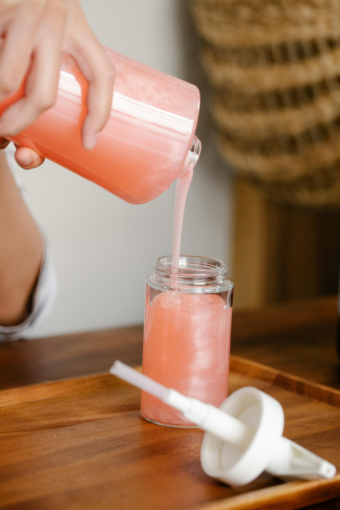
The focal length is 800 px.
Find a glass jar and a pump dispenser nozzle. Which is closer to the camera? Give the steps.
Glass jar: at (186, 333), depth ~ 58.5 cm
Pump dispenser nozzle: at (238, 434), depth ~ 49.9 cm
Compare the depths: 49.9 < 58.5
Closer: pump dispenser nozzle
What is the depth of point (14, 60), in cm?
47.2
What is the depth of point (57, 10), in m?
0.491
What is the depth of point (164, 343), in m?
0.591
